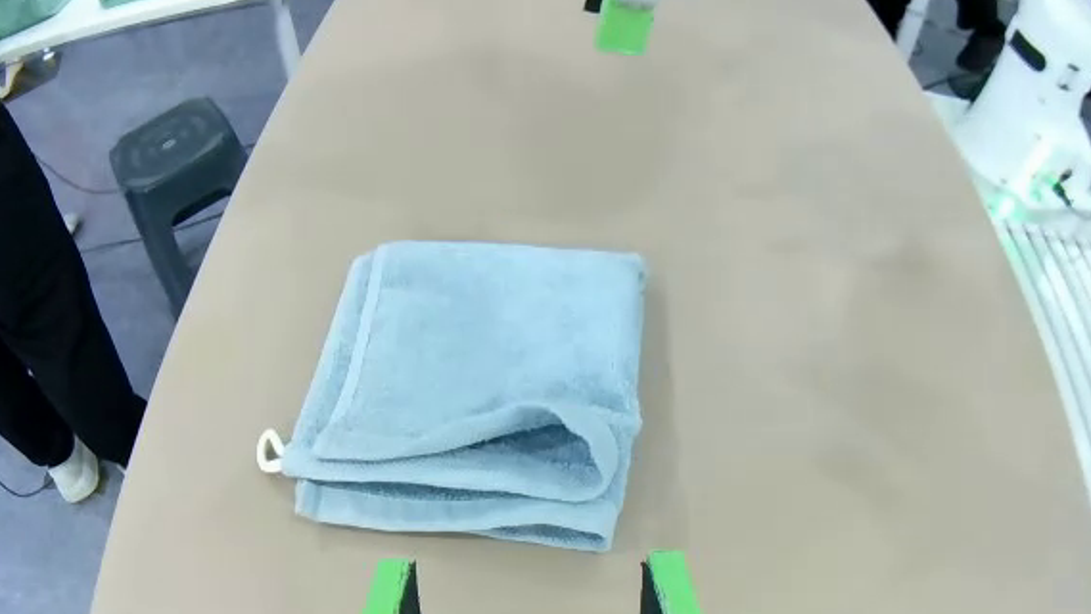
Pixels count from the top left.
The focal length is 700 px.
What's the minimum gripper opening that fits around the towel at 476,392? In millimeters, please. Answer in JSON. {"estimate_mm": 184}
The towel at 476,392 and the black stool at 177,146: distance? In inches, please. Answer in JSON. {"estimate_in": 48.4}
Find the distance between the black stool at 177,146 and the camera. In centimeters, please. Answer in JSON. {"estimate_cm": 124.5}
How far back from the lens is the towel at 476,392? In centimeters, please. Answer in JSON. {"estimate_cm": 38.3}
